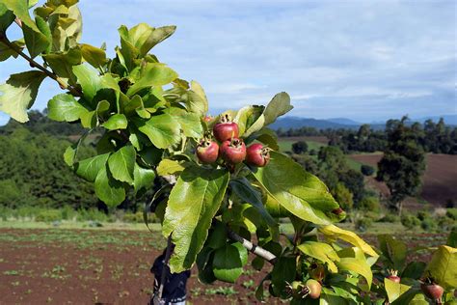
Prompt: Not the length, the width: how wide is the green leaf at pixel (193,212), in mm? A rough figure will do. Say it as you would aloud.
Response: thirty-six millimetres

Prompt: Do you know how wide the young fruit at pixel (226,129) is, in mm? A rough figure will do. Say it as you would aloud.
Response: twenty millimetres

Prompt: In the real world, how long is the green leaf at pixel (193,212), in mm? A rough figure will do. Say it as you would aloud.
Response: eighty-six millimetres

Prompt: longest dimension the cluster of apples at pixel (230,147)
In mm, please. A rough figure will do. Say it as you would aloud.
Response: fifty-six millimetres

